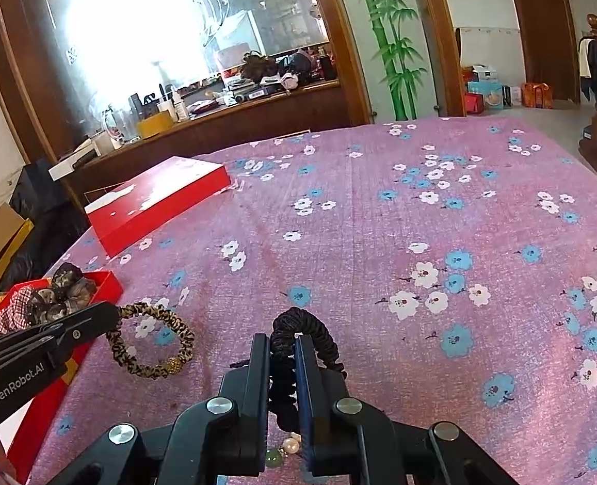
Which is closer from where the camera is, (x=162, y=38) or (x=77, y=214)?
(x=162, y=38)

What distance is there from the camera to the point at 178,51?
0.854m

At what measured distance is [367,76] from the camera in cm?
77.8

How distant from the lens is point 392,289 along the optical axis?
0.237 m

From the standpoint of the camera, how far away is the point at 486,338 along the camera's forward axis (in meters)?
0.175

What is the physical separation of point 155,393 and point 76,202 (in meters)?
1.331

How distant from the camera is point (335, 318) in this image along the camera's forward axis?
228 mm

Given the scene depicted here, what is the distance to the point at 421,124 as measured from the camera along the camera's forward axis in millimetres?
541

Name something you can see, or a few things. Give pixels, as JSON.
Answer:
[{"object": "black ruffled hair tie", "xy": [309, 326]}]

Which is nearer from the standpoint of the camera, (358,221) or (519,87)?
(358,221)

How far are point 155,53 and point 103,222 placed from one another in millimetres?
782

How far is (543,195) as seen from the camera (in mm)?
281

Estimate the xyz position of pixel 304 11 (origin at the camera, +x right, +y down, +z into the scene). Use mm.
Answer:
(29, -639, 703)

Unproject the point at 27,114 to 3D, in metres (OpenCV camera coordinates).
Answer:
(-1.271, -0.644, 0.999)

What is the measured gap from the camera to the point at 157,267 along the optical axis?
35.5 cm

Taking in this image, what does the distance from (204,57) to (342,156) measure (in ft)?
2.215

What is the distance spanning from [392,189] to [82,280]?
378 millimetres

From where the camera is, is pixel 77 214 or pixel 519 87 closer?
pixel 77 214
